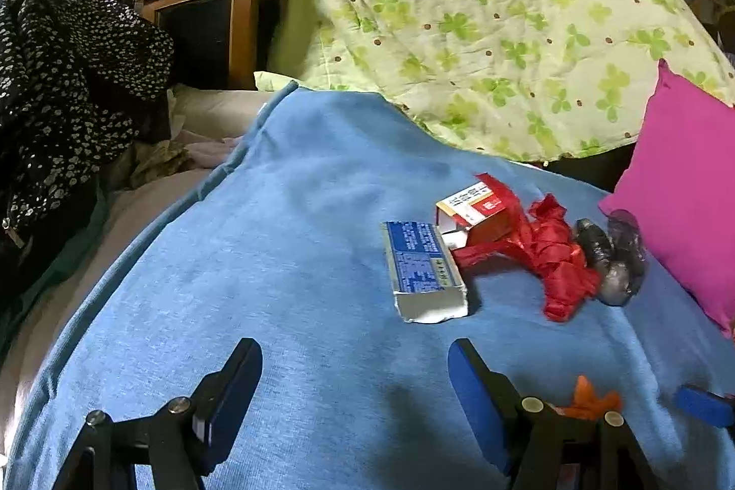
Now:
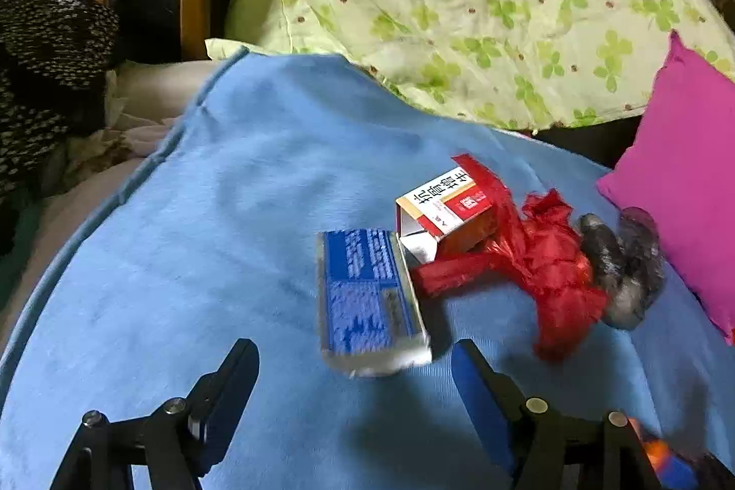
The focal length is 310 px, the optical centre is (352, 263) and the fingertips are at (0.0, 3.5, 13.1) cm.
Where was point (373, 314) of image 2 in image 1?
[427, 271]
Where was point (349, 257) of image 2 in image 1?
[406, 238]
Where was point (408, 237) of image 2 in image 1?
[444, 234]
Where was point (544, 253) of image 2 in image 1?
[545, 239]
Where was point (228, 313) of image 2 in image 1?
[312, 275]
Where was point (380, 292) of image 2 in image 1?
[430, 259]
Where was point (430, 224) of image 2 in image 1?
[461, 219]
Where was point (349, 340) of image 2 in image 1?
[412, 285]
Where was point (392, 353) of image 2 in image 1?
[441, 298]
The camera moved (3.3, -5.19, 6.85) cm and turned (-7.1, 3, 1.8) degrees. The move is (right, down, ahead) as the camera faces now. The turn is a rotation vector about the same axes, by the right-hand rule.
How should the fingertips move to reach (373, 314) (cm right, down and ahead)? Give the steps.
Same point in image 1: (427, 271)
Lens distortion: small
Corrected for the turn = (427, 271) rotated by (7.1, -3, -1.8) degrees = (410, 231)
Shift in y = 231 - 314 = -83 px
Pixels from centre = 231 - 263 = -32 px
Depth = (focal length * move down - pixels from centre * move ahead) / shift = (310 * (-5.19) - (-32) * 6.85) / (-83) = (-1608.9 - (-219.2)) / (-83) = -1389.7 / (-83) = 16.7 cm
Right of the camera = (x - centre x) * depth / focal length = (373 - 352) * 16.7 / 310 = 1.1 cm
Down from the camera = (y - centre y) * depth / focal length = (314 - 263) * 16.7 / 310 = 2.7 cm
Offset = (right, down, depth) - fingertips = (1.1, 2.7, 16.7) - (0.0, 3.5, 13.1) = (1.1, -0.8, 3.6) cm
Between the fingers? no
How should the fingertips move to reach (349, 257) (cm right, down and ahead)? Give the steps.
Same point in image 1: (406, 238)
Lens distortion: small
Corrected for the turn = (406, 238) rotated by (7.1, -3, -1.8) degrees = (389, 198)
Shift in y = 198 - 257 = -59 px
Pixels from centre = 198 - 263 = -65 px
Depth = (focal length * move down - pixels from centre * move ahead) / shift = (310 * (-5.19) - (-65) * 6.85) / (-59) = (-1608.9 - (-445.25)) / (-59) = -1163.65 / (-59) = 19.7 cm
Right of the camera = (x - centre x) * depth / focal length = (349 - 352) * 19.7 / 310 = -0.2 cm
Down from the camera = (y - centre y) * depth / focal length = (257 - 263) * 19.7 / 310 = -0.4 cm
Offset = (right, down, depth) - fingertips = (-0.2, -0.4, 19.7) - (0.0, 3.5, 13.1) = (-0.2, -3.9, 6.6) cm
Between the fingers? no
